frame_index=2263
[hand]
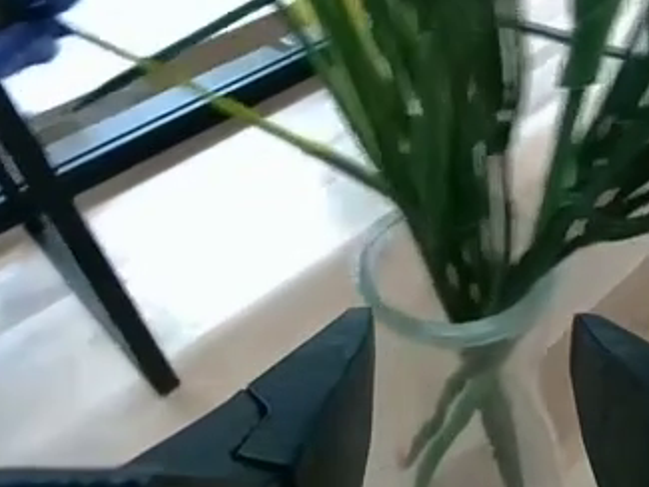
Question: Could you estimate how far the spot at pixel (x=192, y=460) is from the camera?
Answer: 0.063 metres

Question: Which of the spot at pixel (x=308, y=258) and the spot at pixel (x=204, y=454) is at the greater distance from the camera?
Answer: The spot at pixel (x=308, y=258)

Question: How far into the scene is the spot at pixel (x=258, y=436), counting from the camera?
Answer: 0.067 metres

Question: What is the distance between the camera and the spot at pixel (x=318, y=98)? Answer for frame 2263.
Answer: 0.505 metres

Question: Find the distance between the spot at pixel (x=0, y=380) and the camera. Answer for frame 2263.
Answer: 0.348 metres

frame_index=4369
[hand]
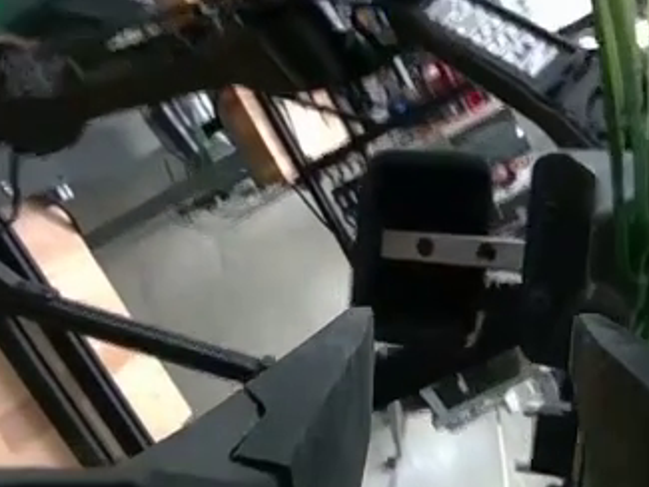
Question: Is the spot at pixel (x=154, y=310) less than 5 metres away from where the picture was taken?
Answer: Yes

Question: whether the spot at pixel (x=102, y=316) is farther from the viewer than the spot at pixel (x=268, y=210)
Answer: No

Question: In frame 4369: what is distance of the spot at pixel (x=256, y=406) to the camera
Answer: 0.073 metres

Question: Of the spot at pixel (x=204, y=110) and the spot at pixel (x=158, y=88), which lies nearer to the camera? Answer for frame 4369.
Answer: The spot at pixel (x=158, y=88)

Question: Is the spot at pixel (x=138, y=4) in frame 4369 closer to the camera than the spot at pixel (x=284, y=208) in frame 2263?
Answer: No

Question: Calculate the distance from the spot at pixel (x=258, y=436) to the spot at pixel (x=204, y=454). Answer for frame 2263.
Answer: 0.006 metres

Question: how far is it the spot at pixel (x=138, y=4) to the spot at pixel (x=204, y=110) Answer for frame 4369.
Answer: 0.827 metres

